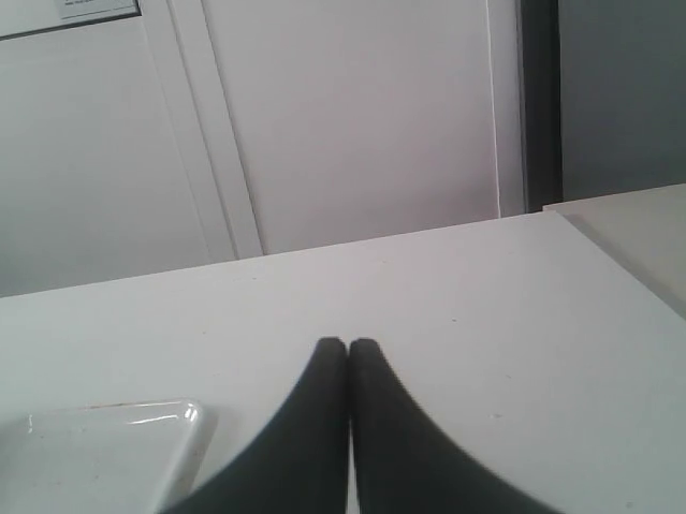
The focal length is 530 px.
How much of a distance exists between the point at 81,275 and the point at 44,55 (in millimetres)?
375

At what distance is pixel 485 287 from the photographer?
580 mm

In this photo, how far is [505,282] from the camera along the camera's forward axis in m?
0.584

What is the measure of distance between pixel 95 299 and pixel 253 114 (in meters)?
0.362

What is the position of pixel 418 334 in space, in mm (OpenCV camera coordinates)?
(72, 74, 513)

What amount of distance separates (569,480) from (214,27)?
2.428 feet

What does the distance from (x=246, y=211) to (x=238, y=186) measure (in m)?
0.046

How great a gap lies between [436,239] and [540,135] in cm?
24.2

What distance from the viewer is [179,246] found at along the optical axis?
0.924 metres

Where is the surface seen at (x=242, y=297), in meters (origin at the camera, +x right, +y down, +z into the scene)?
(-0.123, 0.050, 0.648)

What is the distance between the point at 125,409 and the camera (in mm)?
477

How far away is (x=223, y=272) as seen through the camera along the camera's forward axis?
2.404 feet

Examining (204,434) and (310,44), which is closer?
(204,434)

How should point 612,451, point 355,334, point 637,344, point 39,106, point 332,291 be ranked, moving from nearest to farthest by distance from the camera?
point 355,334, point 612,451, point 637,344, point 332,291, point 39,106

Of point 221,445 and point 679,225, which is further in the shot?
point 679,225

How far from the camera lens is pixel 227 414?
45.1cm

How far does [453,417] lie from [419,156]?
20.53 inches

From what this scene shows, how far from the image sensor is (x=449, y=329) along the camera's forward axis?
0.512 m

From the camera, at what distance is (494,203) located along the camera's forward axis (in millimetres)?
865

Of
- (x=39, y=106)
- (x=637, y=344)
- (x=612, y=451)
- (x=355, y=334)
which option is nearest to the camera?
(x=355, y=334)

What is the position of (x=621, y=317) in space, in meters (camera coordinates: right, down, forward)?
(0.256, 0.055, 0.495)

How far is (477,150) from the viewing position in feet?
2.727

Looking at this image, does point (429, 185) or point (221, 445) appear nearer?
point (221, 445)
